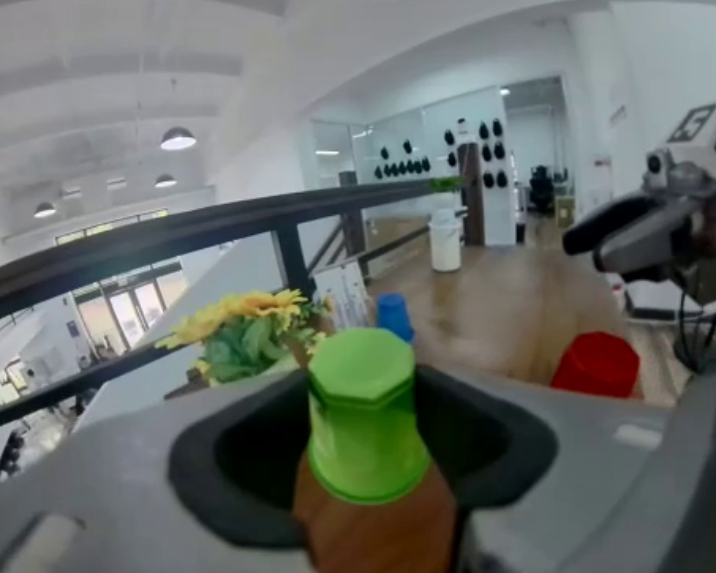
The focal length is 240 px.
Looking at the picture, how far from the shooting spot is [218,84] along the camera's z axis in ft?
9.002

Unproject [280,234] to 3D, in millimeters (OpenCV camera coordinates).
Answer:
(-185, -122, 542)

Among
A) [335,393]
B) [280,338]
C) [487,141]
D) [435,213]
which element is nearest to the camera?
[335,393]

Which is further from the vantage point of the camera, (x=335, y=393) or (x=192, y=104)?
(x=192, y=104)

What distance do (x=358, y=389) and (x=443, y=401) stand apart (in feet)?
0.105

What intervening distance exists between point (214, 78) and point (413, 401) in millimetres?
4725

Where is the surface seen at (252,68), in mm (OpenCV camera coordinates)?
(-1625, -3227, 2512)

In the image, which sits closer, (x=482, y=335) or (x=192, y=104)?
(x=482, y=335)

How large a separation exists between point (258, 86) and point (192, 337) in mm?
3991

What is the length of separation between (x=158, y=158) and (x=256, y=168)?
2.689 meters

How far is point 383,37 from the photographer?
1394 millimetres

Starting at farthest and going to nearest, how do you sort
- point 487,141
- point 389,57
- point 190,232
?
point 487,141 → point 389,57 → point 190,232

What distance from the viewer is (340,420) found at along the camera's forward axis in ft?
0.307

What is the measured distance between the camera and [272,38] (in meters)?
2.067

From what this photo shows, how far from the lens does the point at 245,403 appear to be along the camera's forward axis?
6.5cm

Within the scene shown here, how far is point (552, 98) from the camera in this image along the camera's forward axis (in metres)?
2.538

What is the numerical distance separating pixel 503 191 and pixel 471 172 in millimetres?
1964

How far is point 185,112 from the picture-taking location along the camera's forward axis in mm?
3087

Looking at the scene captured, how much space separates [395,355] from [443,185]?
63.0 centimetres

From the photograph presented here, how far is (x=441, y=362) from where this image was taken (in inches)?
13.93

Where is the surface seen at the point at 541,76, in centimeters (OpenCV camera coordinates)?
(238.9, -258.8, 186.1)

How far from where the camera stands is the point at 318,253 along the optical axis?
236.9cm
